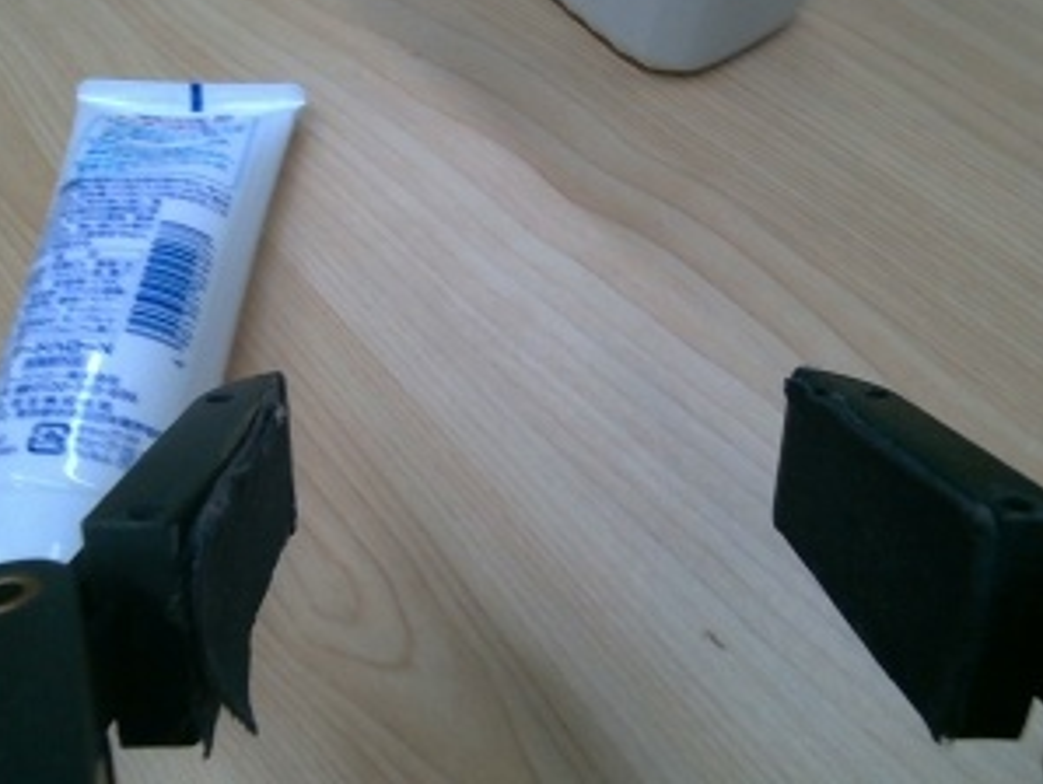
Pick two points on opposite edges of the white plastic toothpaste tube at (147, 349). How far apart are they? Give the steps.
Actual span: about 4.3 cm
Endpoints: (18, 310), (222, 372)
Apparent span = sqrt((222 - 18)^2 + (372 - 310)^2) = 213 px
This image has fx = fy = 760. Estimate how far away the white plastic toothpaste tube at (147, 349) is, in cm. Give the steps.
Depth = focal length * actual span / apparent span = 760 * 4.3 / 213 = 15.3 cm
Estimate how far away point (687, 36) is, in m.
0.213
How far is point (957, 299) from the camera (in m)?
0.194
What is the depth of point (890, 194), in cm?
20.9
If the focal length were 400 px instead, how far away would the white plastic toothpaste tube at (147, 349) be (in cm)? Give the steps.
Depth = focal length * actual span / apparent span = 400 * 4.3 / 213 = 8.1 cm
